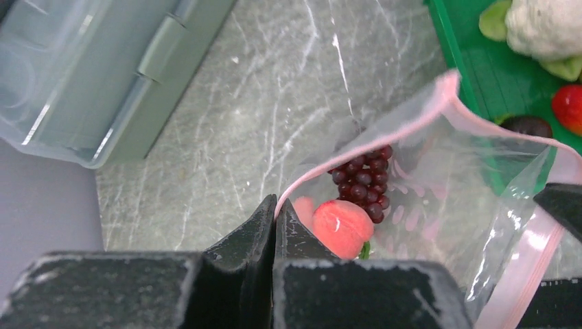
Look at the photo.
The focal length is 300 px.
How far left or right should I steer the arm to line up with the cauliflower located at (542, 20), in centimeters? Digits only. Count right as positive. +32.2
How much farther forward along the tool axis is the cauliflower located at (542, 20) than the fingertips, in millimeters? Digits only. 299
